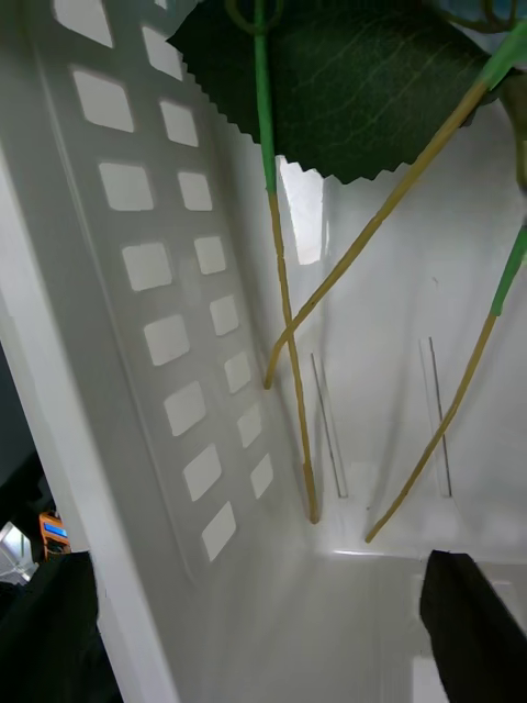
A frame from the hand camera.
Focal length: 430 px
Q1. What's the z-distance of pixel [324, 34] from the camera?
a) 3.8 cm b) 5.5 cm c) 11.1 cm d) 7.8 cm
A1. c

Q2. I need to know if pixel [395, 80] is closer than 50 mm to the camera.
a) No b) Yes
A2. a

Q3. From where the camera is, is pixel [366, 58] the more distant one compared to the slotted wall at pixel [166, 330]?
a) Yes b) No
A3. b

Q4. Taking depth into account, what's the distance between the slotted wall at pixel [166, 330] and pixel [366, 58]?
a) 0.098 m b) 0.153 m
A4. a

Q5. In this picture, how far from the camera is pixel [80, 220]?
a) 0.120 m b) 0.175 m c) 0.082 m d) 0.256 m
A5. a

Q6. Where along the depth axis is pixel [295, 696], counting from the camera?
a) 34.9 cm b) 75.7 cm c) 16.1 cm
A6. c

